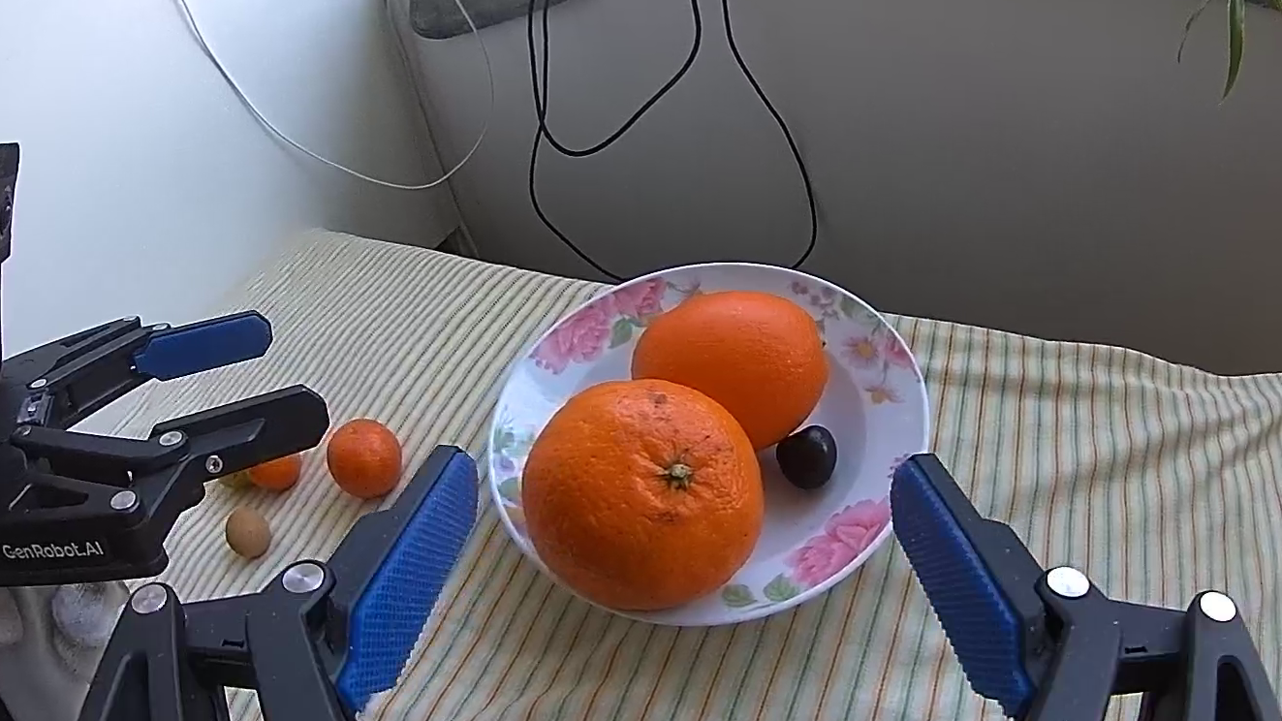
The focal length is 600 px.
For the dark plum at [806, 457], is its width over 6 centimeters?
No

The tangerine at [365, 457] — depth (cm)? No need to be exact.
24 centimeters

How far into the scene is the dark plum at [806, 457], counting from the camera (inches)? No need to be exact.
9 inches

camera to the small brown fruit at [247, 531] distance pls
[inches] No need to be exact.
9 inches

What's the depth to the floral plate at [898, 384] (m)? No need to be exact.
0.23 meters

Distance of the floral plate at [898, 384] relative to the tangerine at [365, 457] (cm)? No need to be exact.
24 centimeters

